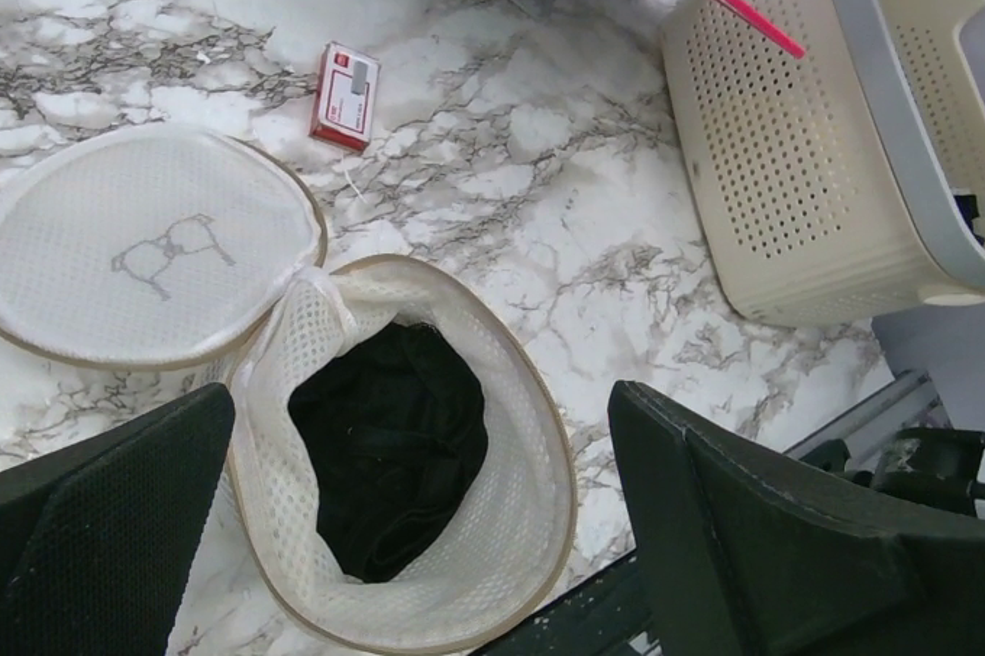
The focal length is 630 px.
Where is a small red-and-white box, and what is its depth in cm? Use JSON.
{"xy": [348, 68], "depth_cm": 42.5}
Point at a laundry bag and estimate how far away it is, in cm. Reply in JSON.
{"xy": [148, 244], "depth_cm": 32.4}
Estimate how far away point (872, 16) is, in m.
0.441
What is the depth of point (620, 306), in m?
0.514
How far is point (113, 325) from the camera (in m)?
0.290
